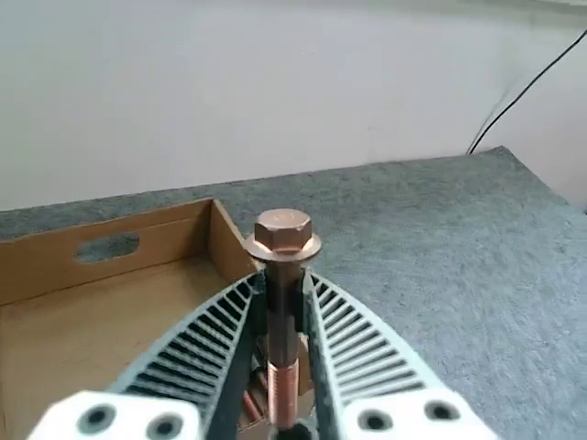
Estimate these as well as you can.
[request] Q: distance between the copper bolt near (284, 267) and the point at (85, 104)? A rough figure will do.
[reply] Best guess: 34 cm.
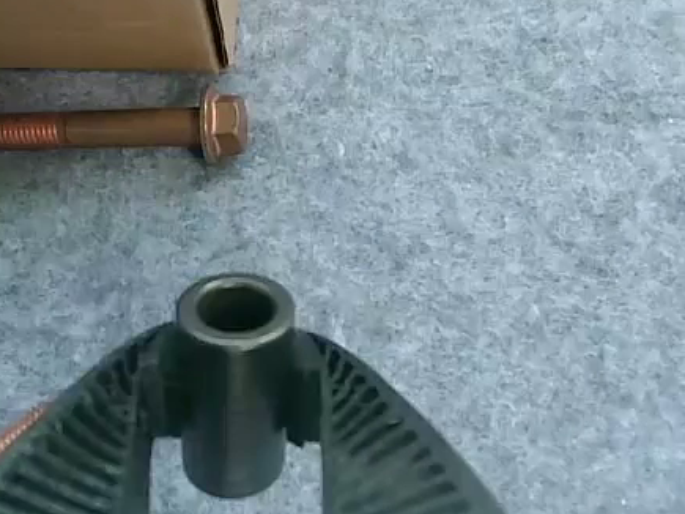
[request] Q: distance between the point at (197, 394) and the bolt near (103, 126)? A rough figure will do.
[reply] Best guess: 9 cm.
